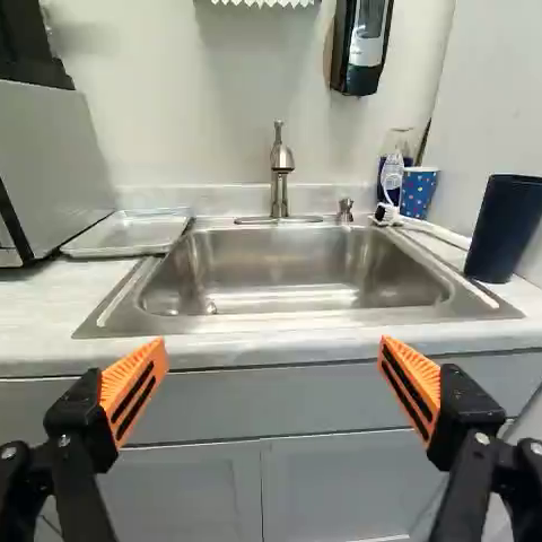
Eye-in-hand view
How is the soap dispenser positioned relative to the camera? Give its x, y, z in cm, where the axes are x right, y down, z forward.
Answer:
(21.0, -57.1, 60.8)
Relative to the camera, what is the 3D location of the smaller dotted blue paper cup? Give three values in cm along the axes x right, y down, z forward.
Answer:
(38.9, -26.1, 68.9)
